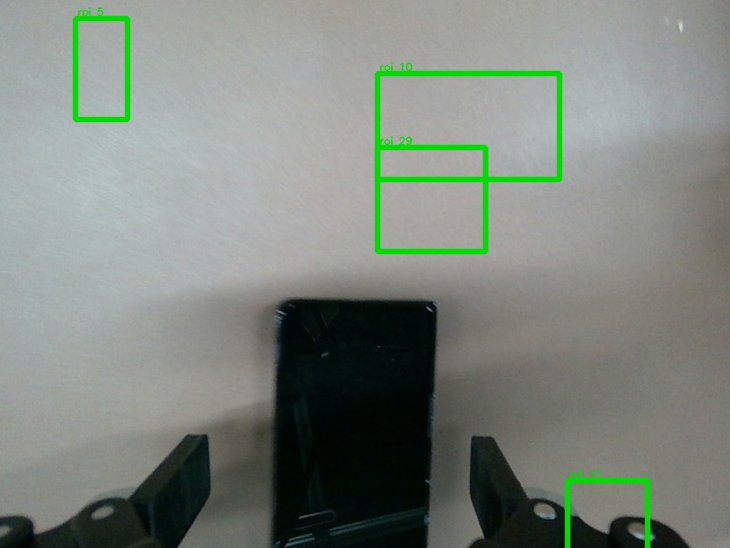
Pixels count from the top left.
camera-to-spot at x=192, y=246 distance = 18.1 cm.
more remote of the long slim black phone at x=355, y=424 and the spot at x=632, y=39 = The spot at x=632, y=39.
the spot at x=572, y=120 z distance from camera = 21.3 cm.
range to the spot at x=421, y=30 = 19.4 cm.
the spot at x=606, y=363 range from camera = 22.8 cm.
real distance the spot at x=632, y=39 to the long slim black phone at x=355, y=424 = 22.6 cm.
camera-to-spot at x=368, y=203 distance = 19.6 cm.
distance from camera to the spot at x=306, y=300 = 17.5 cm.
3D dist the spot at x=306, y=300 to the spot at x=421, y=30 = 12.9 cm.
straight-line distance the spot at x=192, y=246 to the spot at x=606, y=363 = 21.0 cm.
